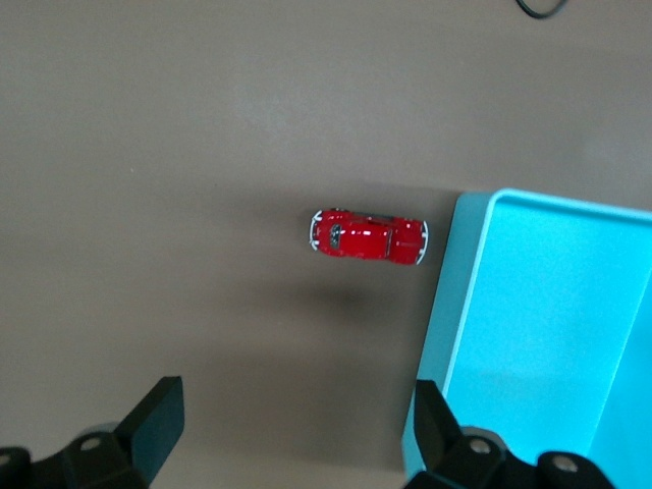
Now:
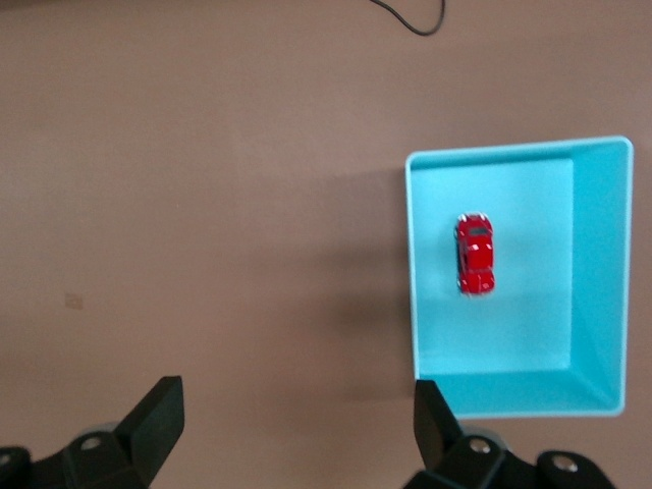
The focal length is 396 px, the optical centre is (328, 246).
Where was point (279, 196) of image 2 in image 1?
[282, 190]
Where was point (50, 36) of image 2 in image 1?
out of view
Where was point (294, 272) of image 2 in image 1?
[280, 296]
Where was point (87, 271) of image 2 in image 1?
out of view
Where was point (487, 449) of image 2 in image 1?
on the gripper
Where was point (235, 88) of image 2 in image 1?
[251, 19]
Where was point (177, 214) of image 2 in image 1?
[128, 183]
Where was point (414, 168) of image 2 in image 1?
[472, 196]
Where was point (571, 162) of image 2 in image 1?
out of view
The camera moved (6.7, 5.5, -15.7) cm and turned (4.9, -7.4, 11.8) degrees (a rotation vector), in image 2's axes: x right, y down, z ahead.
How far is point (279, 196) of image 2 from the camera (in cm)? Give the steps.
Same point in image 1: (282, 190)
Lens distortion: small
Corrected for the turn = (282, 190) rotated by (-4.9, 7.4, -11.8) degrees = (326, 230)
Parallax in x = 326 - 279 = 47 px
Pixels from centre = 326 - 328 = -2 px
Depth = (focal length × move right - pixels from centre × move ahead) / parallax = (396 × 6.7 - (-2) × (-15.7)) / 47 = (2653.2 - 31.4) / 47 = 2621.8 / 47 = 55.8 cm
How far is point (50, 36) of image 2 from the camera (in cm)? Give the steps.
Same point in image 1: out of view, so can't triangulate
Depth by eye ≈ 55.5 cm
